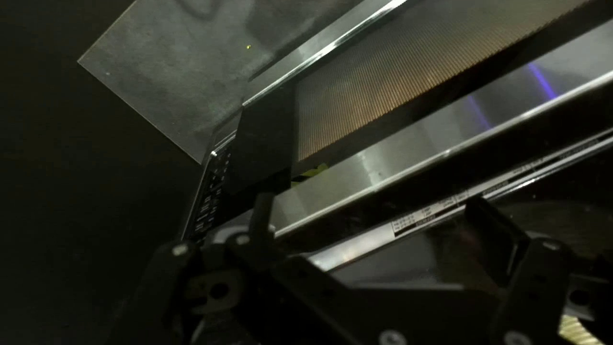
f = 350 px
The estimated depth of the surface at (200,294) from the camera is 11 centimetres.
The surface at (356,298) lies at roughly 8 centimetres from the camera.
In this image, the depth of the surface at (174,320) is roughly 8 centimetres.
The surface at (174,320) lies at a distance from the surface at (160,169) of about 46 centimetres.
